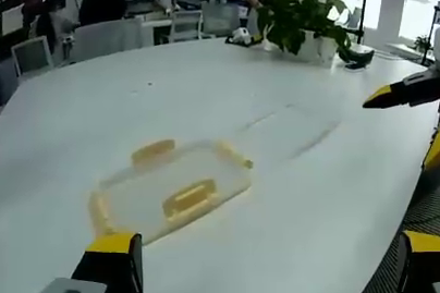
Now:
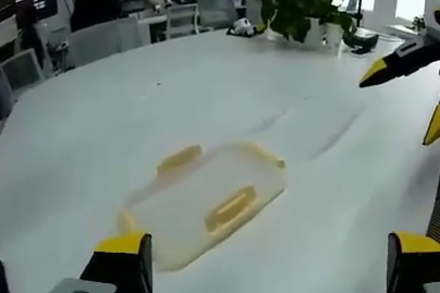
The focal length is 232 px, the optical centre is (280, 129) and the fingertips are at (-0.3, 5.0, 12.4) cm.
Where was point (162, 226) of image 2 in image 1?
[125, 208]
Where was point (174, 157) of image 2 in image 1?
[147, 148]
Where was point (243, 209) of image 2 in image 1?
[202, 200]
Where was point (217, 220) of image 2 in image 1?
[174, 207]
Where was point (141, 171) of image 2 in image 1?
[120, 161]
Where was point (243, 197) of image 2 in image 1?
[201, 188]
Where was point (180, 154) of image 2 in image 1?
[153, 145]
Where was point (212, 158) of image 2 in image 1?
[186, 153]
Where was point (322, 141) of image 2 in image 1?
[297, 146]
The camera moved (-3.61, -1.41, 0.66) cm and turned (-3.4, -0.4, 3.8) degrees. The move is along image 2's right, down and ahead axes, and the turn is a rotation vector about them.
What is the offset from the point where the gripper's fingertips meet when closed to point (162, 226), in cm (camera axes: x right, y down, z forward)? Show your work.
Same point in image 1: (125, 208)
Lens distortion: too large to triangulate
Depth by eye: about 19.7 cm
Right of the camera: about -12.0 cm
Down from the camera: about 9.9 cm
From the fingertips = (right, down, depth) - fingertips = (-12.0, 9.9, 19.7) - (-0.3, 5.0, 12.4) = (-11.7, 4.9, 7.3) cm
Is that point where the fingertips would close? no
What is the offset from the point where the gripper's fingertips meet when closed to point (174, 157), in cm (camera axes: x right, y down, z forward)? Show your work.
Same point in image 1: (147, 148)
Lens distortion: too large to triangulate
Depth by eye: about 24.1 cm
Right of the camera: about -12.0 cm
Down from the camera: about 3.2 cm
From the fingertips = (right, down, depth) - fingertips = (-12.0, 3.2, 24.1) - (-0.3, 5.0, 12.4) = (-11.7, -1.8, 11.7) cm
Is that point where the fingertips would close? no
